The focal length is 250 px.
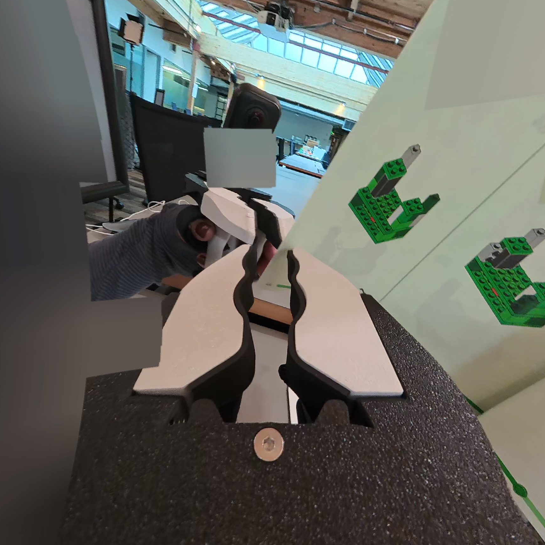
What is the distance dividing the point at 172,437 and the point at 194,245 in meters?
0.21

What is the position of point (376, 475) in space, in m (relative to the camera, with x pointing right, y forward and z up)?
(0.018, 0.046, -0.036)

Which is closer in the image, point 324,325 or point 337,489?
point 337,489

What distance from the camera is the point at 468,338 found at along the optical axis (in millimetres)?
167

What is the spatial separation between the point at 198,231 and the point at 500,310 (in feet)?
0.67

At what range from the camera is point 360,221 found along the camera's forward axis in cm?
14.1

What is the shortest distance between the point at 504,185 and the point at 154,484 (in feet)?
0.62

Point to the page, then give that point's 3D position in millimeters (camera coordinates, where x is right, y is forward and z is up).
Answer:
[395,130], at (56, 116, 65)

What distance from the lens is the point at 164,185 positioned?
0.75 meters

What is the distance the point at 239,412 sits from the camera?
0.30 meters

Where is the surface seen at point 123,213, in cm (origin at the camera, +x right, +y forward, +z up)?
(-140.0, 236.7, 55.9)

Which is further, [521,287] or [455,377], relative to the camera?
[455,377]

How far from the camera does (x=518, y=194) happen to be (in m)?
0.14

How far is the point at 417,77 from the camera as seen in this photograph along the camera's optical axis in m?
0.10

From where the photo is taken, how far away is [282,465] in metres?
0.05

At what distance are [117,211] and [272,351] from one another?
2.54 meters

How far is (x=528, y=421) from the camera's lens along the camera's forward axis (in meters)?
0.13

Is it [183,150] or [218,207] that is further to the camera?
[183,150]
